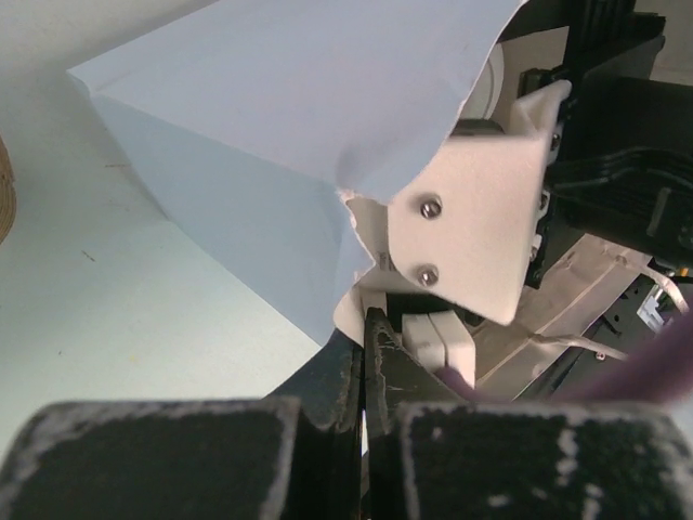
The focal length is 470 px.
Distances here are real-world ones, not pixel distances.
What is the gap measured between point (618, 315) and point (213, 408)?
1.600 feet

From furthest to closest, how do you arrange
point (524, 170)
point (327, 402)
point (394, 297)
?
point (394, 297) > point (524, 170) > point (327, 402)

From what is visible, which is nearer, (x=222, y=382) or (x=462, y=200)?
(x=462, y=200)

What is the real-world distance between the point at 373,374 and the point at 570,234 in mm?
119

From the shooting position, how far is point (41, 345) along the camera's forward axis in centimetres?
30.4

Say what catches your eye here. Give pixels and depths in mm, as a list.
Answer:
- white screwed housing (467, 217): 107 mm

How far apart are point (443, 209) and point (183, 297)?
0.268 m

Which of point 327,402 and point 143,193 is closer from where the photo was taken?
point 327,402

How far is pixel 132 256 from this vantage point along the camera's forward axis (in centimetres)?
32.9

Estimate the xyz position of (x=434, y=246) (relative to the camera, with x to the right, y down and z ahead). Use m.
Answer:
(0.021, -0.003, 0.111)

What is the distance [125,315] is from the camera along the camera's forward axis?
321mm

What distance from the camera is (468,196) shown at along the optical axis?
0.344ft

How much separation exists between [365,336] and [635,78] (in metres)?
0.123

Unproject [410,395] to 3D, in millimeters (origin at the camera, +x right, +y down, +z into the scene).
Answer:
(11, 24, 80)

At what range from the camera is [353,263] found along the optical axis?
111 millimetres

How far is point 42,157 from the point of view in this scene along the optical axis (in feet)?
1.064

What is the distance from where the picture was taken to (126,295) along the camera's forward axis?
0.323m

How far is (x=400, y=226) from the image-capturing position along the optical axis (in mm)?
110
